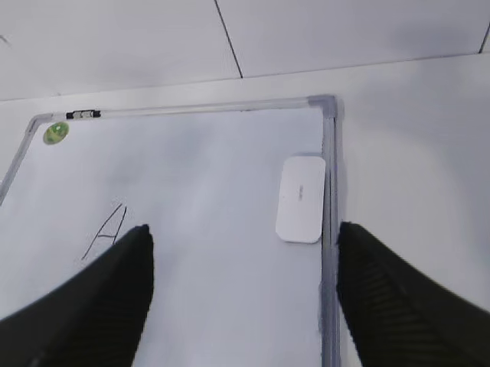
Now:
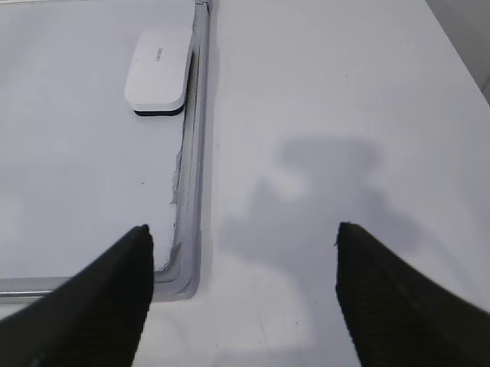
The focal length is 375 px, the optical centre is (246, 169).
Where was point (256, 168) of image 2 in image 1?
hidden
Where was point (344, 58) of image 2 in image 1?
[461, 191]
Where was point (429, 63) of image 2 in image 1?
out of view
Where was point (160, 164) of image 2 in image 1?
[306, 293]
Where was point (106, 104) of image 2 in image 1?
[261, 229]
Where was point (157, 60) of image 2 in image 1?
[299, 199]
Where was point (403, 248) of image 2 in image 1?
out of view
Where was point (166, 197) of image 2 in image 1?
[312, 324]
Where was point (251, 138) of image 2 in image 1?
hidden
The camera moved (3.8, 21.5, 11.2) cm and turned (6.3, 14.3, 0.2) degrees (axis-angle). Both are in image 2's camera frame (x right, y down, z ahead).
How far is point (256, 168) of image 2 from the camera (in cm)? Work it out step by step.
Match in image 1: hidden, so can't triangulate
Estimated depth ≈ 34.2 cm
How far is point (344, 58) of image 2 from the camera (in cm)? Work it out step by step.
Match in image 1: (461, 191)
Lens distortion: small
With the camera's turn undone = (461, 191) rotated by (-6.3, -14.3, -0.2) degrees = (352, 228)
Disparity in y = 228 − 58 = 170 px
Pixels from centre = 228 − 169 = 59 px
Depth = (focal length × move down − pixels from centre × move ahead) ÷ disparity = (375 × 21.5 − 59 × 11.2) ÷ 170 = (8062.5 − 660.8) ÷ 170 = 7401.7 ÷ 170 = 43.5 cm
